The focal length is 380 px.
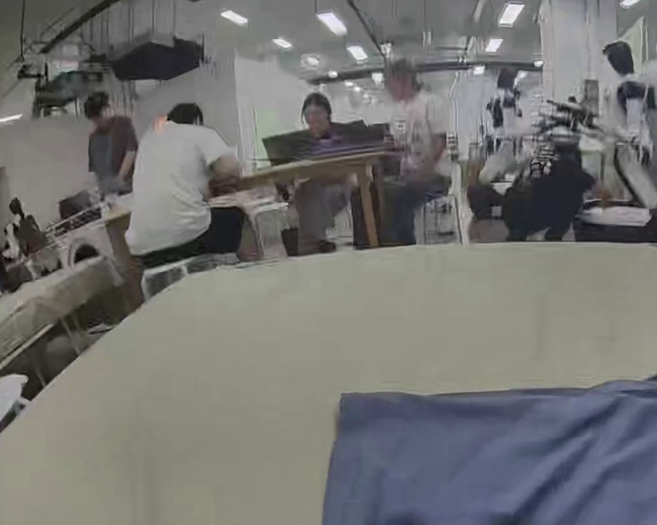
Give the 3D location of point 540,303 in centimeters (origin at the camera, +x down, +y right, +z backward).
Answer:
(5.9, 35.5, -56.6)

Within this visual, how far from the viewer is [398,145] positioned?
230.6 centimetres

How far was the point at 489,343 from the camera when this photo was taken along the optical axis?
1.562ft

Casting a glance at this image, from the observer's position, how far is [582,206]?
212.3 cm

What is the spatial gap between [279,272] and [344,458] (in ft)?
2.40

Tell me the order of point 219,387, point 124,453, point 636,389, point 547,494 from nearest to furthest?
point 547,494
point 636,389
point 124,453
point 219,387

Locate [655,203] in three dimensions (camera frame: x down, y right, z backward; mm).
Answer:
(-557, 2133, -1898)

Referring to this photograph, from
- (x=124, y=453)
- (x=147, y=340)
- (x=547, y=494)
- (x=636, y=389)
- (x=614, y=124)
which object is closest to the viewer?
(x=547, y=494)

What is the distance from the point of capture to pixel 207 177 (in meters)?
1.81

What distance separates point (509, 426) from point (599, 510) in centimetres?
12.8

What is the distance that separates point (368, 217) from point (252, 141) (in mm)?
5681

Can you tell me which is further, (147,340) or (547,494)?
(147,340)

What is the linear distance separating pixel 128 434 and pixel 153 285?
1.36 meters

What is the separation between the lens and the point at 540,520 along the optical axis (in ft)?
0.65

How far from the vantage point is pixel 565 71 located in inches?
175.70

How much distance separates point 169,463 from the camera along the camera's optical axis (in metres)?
0.38

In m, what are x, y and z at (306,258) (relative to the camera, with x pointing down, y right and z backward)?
(-0.012, -0.064, -1.120)

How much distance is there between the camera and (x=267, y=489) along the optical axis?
1.033 feet

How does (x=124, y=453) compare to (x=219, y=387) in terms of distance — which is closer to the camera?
(x=124, y=453)

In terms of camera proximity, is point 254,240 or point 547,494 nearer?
point 547,494

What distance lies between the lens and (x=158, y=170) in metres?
1.68

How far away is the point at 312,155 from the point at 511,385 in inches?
70.52

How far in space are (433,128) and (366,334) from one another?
1931 millimetres
